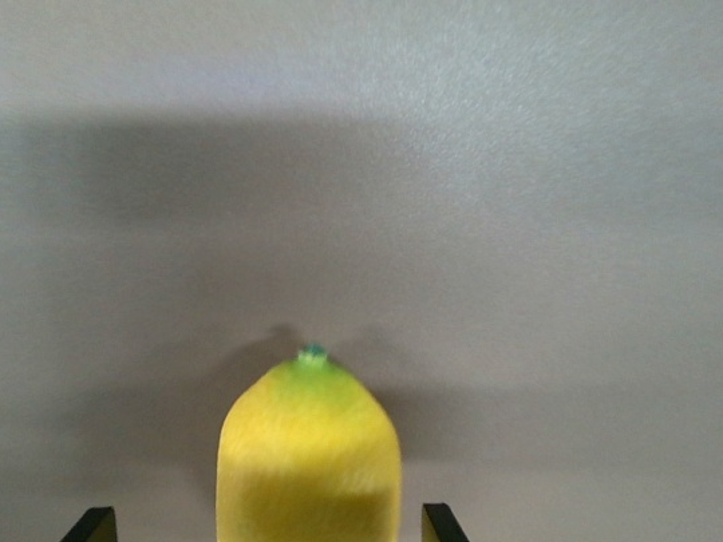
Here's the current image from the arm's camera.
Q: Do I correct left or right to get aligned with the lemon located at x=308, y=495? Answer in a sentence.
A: The answer is right.
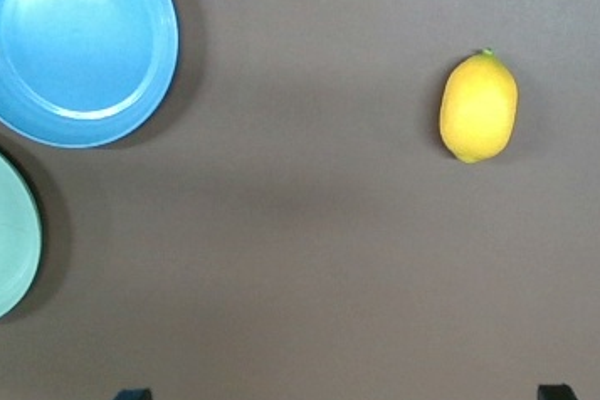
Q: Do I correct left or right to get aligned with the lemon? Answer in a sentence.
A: The answer is right.
